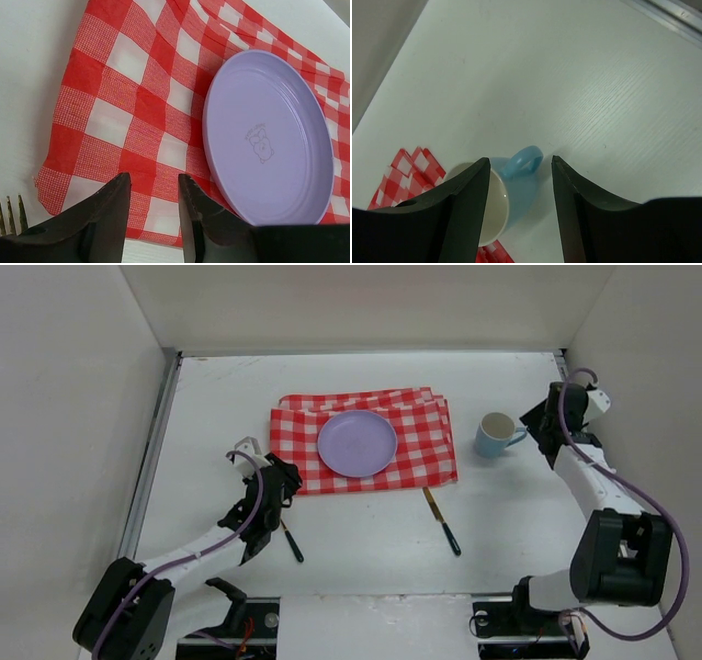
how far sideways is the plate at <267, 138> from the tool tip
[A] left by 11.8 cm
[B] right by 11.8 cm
B
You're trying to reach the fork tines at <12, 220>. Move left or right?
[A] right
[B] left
B
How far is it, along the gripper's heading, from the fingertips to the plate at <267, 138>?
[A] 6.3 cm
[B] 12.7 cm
B
